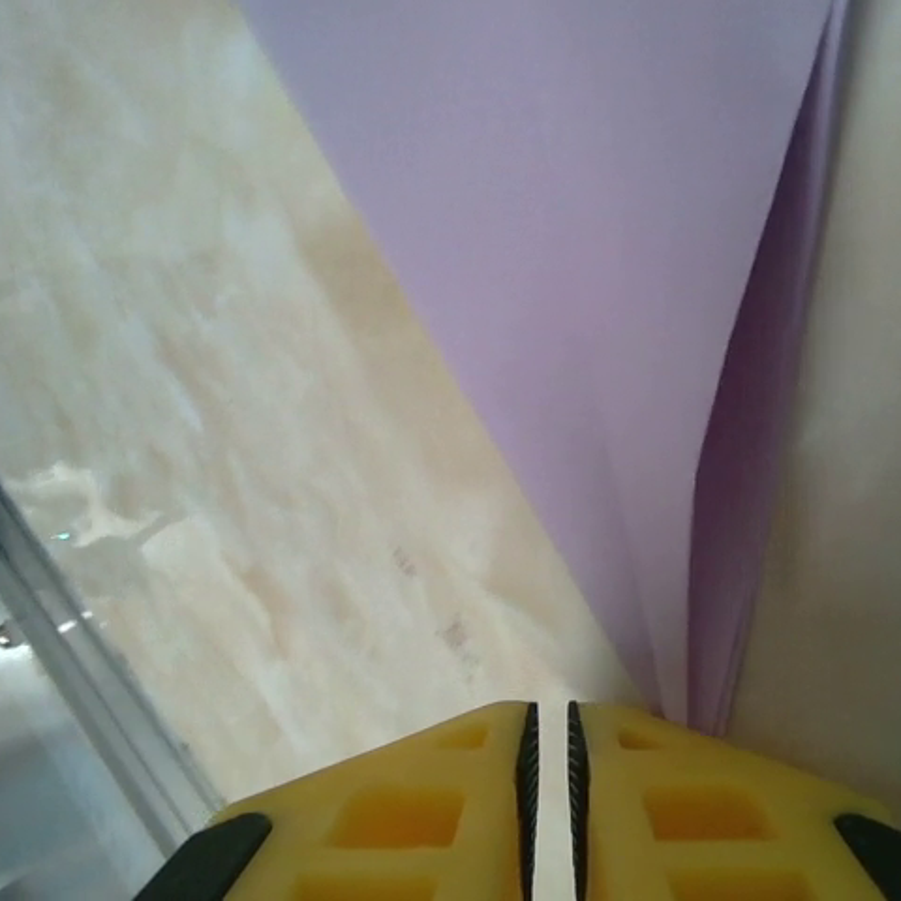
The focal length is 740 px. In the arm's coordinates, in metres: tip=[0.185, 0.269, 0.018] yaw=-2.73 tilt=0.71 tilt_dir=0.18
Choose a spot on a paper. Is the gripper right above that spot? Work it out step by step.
Paper: pixel (556, 164)
Where the gripper would land: (595, 706)
Offset right in the image ≈ -0.004 m
Offset up in the image ≈ 0.068 m
Image right, in the arm's axes = (cos(yaw), sin(yaw)) = (cos(-2.73), sin(-2.73)) = (-0.916, -0.400)
Image up, in the arm's axes = (-sin(yaw), cos(yaw)) = (0.400, -0.916)
Move = offset right × image right + offset up × image up = -0.004 × (-0.916, -0.400) + 0.068 × (0.400, -0.916) = (0.031, -0.061) m
Goal = tip + move = (0.185, 0.269) + (0.031, -0.061) = (0.216, 0.208) m
Length of the move = √(0.031² + (-0.061)²) = 0.068 m
Lined up (within 0.02 m)? 0.068 ≥ 0.02, so no
